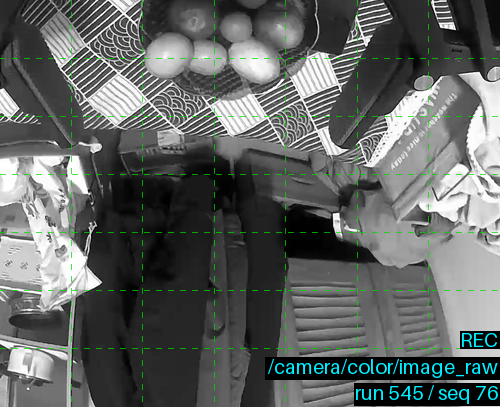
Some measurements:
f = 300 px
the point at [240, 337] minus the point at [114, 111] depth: 12.5 centimetres
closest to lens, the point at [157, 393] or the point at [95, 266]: the point at [157, 393]
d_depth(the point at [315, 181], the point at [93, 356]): 46.5 centimetres
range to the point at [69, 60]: 36.1 centimetres
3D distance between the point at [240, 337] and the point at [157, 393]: 20.8 centimetres
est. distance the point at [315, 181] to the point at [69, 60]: 87.1 centimetres
